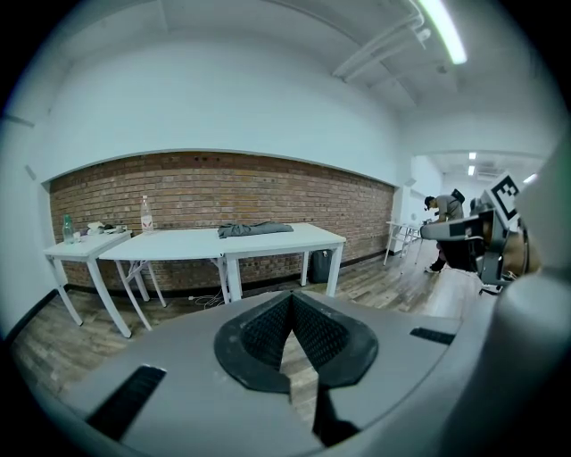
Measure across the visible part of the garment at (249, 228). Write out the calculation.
Physical span ≈ 54.4 cm
Endpoints: (218, 232), (290, 225)
Span in the image = sqrt((290 - 218)^2 + (232 - 225)^2) = 72 px
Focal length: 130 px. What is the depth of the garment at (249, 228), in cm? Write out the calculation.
Distance = focal length * physical span / span in the image = 130 * 54.4 / 72 = 98.2 cm
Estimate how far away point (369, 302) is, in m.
1.220
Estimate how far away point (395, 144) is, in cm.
188.5
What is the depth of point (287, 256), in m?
1.555
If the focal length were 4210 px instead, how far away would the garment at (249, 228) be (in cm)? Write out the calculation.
Distance = focal length * physical span / span in the image = 4210 * 54.4 / 72 = 3180.9 cm
